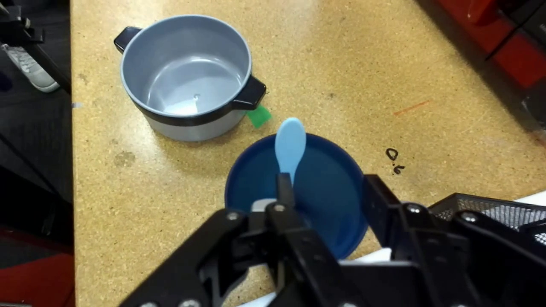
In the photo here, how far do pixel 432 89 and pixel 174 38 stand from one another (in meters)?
0.302

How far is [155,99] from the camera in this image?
1.125ft

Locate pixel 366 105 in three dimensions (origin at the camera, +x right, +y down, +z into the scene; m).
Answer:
(0.107, -0.056, 0.357)

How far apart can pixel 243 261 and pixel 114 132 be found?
0.266 m

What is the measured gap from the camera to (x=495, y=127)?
354mm

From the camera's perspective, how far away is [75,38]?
1.241 ft

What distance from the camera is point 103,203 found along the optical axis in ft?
0.963

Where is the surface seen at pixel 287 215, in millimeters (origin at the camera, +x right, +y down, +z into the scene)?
(6, 23, 119)

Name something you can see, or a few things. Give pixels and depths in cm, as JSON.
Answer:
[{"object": "tan tabletop", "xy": [333, 72], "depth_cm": 37.6}]

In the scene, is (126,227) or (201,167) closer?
(126,227)

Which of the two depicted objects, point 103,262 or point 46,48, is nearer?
point 103,262

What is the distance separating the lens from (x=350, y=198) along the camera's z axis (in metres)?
0.188

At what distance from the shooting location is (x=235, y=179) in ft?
0.604

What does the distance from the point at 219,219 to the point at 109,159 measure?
24.4 centimetres

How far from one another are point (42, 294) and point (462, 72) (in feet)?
3.580

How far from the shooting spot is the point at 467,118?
357 millimetres

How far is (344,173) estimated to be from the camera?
0.194m
